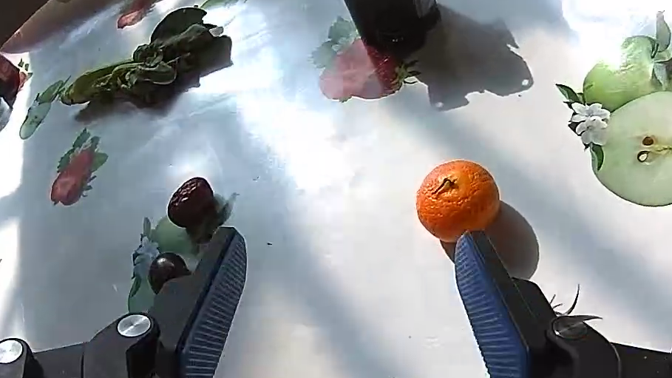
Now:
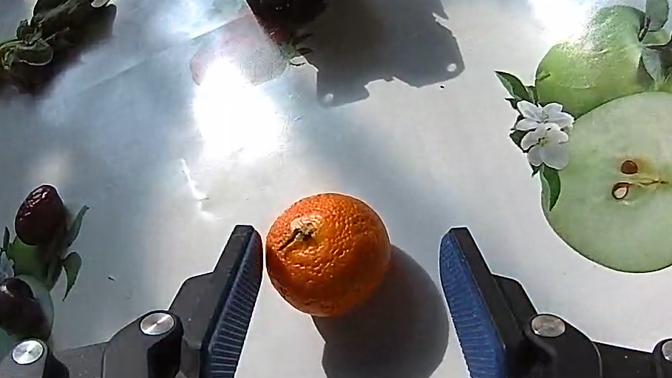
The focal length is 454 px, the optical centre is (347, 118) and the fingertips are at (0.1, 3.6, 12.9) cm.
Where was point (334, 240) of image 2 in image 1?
[469, 184]
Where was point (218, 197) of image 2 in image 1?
[362, 179]
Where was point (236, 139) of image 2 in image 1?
[370, 137]
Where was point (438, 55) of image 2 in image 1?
[515, 74]
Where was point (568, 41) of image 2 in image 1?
[604, 61]
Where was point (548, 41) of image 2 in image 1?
[591, 62]
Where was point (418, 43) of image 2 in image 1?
[500, 65]
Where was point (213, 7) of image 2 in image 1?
[329, 39]
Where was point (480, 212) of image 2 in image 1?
[551, 178]
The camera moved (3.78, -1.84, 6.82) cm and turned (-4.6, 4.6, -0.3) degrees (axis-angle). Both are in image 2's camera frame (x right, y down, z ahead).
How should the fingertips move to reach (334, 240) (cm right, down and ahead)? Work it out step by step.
Same point in image 1: (469, 184)
Lens distortion: small
Without the rotation = (469, 184) rotated by (4.6, -4.6, 0.3) degrees = (430, 147)
Parallax in x = 430 - 334 = 96 px
Pixels from centre = 430 - 347 = 83 px
Depth = (focal length * move right - pixels from centre * move ahead) / parallax = (454 * 3.78 - 83 * 6.82) / 96 = (1716.12 - 566.06) / 96 = 1150.06 / 96 = 12.0 cm
Right of the camera = (x - centre x) * depth / focal length = (334 - 347) * 12.0 / 454 = -0.3 cm
Down from the camera = (y - centre y) * depth / focal length = (240 - 118) * 12.0 / 454 = 3.2 cm
From the fingertips = (right, down, depth) - fingertips = (-0.3, 3.2, 12.0) - (0.1, 3.6, 12.9) = (-0.4, -0.4, -0.9) cm
Is that point where the fingertips would close? yes
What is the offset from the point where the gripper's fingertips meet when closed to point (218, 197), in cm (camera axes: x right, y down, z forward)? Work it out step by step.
Same point in image 1: (362, 179)
Lens distortion: small
Without the rotation = (362, 179) rotated by (4.6, -4.6, 0.3) degrees = (325, 142)
Parallax in x = 325 - 218 = 107 px
Pixels from centre = 325 - 347 = -22 px
Depth = (focal length * move right - pixels from centre * move ahead) / parallax = (454 * 3.78 - (-22) * 6.82) / 107 = (1716.12 - (-150.04)) / 107 = 1866.16 / 107 = 17.4 cm
Right of the camera ~ -5.2 cm
Down from the camera ~ 3.2 cm
From the fingertips = (right, down, depth) - fingertips = (-5.2, 3.2, 17.4) - (0.1, 3.6, 12.9) = (-5.3, -0.4, 4.5) cm
Is that point where the fingertips would close? no
